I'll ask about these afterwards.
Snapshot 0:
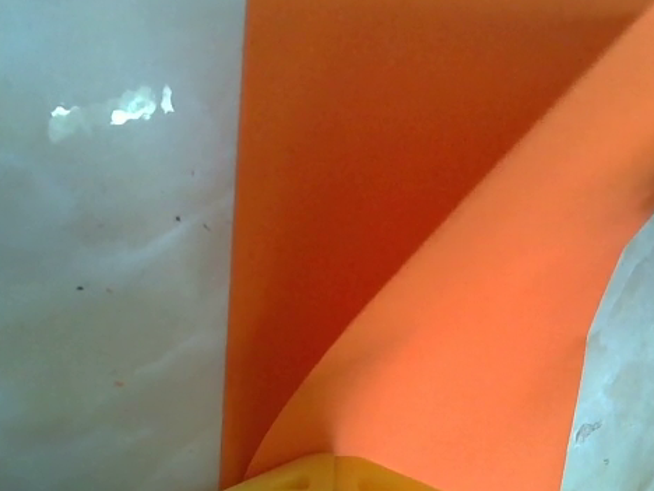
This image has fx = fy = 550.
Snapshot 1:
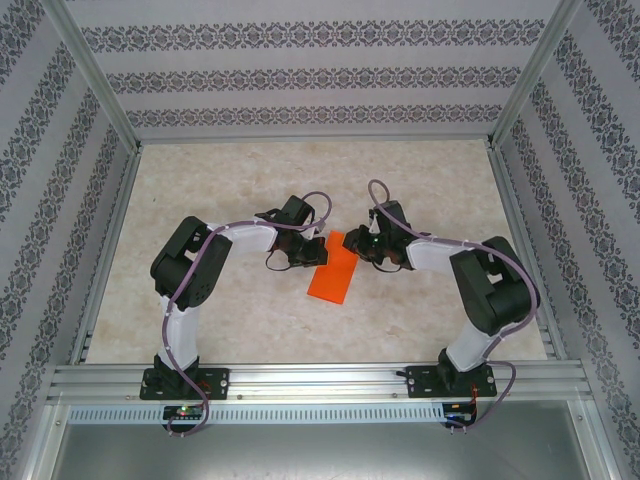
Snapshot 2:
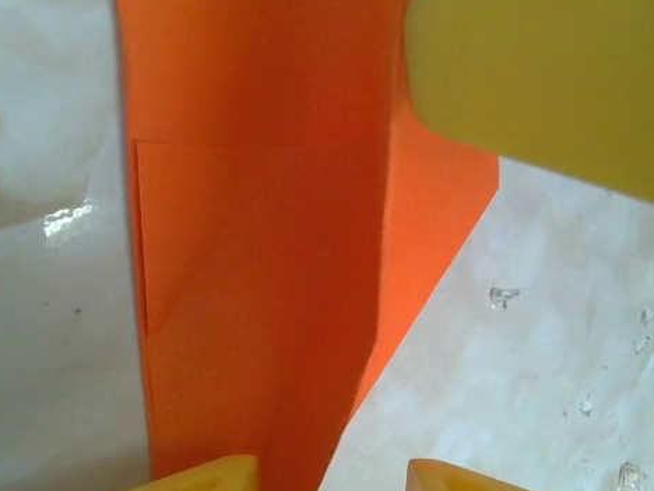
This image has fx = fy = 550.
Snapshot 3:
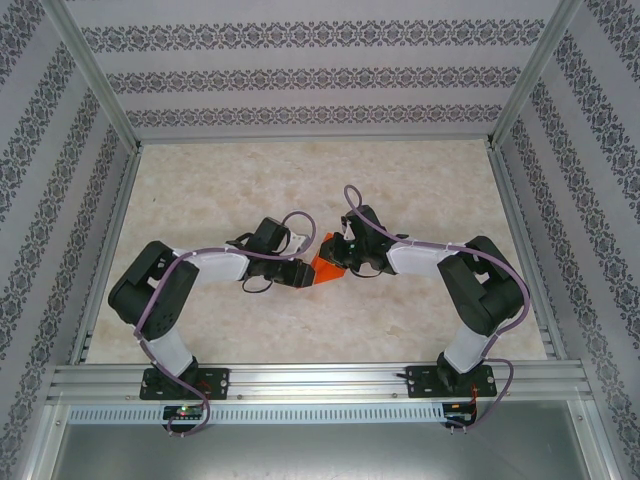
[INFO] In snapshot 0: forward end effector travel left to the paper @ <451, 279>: 0.02 m.
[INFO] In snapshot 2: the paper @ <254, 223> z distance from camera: 0.09 m.
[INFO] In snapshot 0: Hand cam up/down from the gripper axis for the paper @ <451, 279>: Up.
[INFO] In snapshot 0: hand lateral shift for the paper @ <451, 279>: 0.02 m right.
